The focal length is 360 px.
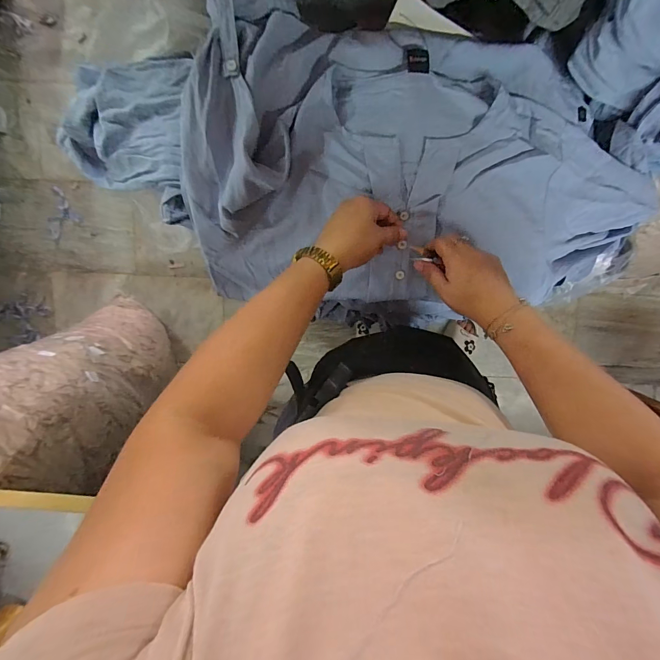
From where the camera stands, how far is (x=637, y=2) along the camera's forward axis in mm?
328

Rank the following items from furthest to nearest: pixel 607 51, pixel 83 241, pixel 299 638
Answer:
pixel 83 241 → pixel 607 51 → pixel 299 638

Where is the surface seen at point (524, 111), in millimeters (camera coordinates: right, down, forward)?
(236, -263, 409)

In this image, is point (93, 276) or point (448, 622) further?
point (93, 276)

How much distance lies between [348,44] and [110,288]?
1.213 meters

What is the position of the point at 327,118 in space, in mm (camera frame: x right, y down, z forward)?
(-1, -253, 425)

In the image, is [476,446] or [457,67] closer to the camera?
[476,446]

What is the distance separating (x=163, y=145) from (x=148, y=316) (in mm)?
967

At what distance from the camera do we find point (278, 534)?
0.560ft

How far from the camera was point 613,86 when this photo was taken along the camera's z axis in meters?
0.421

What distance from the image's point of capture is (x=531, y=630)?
5.66 inches

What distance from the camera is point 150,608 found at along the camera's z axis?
0.545 feet

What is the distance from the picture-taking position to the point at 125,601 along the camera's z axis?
16.6cm

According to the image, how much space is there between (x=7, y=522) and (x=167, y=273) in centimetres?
85.7

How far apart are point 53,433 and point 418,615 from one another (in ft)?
2.758

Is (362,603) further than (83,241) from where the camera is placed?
No

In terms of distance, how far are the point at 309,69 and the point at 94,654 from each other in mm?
511

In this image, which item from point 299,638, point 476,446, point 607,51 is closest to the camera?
point 299,638

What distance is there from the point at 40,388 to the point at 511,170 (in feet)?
3.089

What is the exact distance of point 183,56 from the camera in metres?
0.455

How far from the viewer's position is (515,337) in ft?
1.127

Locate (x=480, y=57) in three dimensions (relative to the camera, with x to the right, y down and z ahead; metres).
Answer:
(0.180, -0.323, 0.408)

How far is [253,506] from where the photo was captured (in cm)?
18.9
